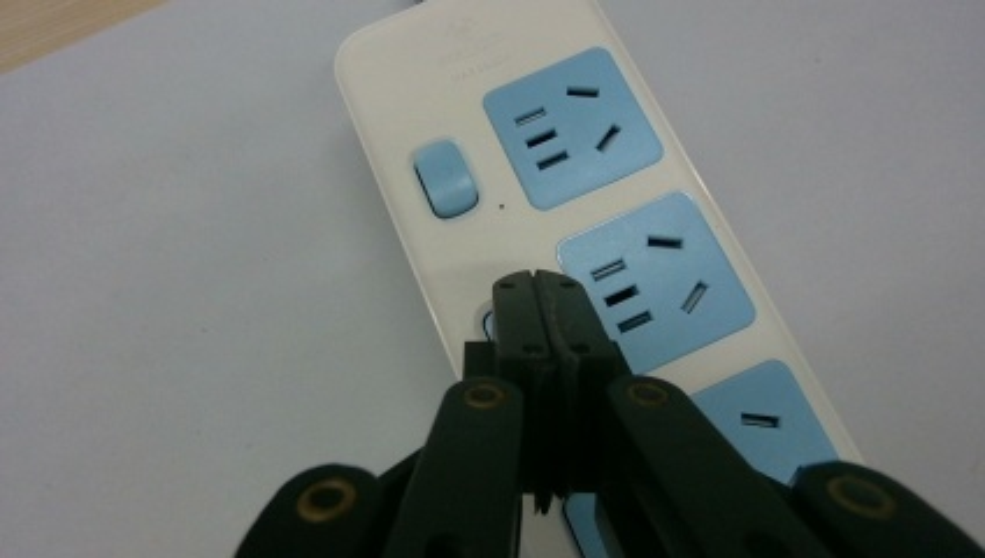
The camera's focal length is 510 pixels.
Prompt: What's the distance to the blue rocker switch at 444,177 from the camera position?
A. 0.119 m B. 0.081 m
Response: A. 0.119 m

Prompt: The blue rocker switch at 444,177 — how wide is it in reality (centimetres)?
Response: 1.1 cm

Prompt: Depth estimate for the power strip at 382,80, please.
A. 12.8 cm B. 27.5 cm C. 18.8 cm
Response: A. 12.8 cm

